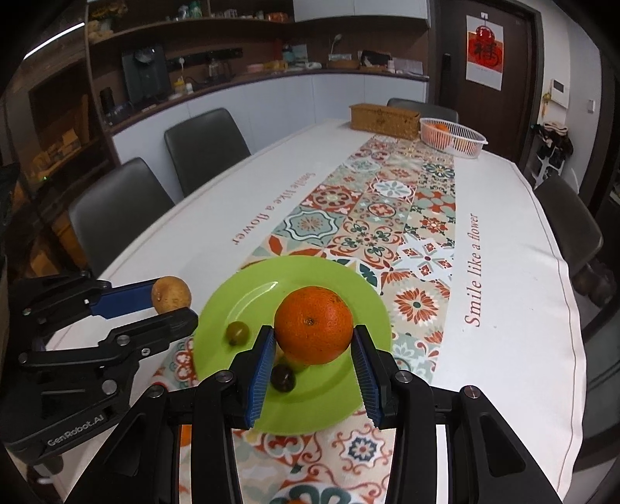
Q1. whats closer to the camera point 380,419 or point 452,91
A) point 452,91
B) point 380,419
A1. B

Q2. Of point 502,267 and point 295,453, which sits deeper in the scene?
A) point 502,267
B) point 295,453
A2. A

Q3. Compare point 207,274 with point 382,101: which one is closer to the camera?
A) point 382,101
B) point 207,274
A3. B

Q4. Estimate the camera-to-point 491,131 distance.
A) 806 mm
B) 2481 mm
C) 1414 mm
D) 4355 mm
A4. C

